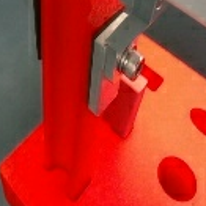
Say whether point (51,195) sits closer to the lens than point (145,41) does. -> yep
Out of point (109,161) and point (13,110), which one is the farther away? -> point (13,110)
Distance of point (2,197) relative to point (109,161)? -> approximately 11.9 centimetres
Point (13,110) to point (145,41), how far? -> approximately 18.8 centimetres
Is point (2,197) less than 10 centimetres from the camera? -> nope
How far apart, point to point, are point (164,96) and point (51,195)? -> approximately 15.6 centimetres
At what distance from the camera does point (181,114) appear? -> approximately 28.4 centimetres
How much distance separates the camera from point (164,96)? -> approximately 29.3 centimetres
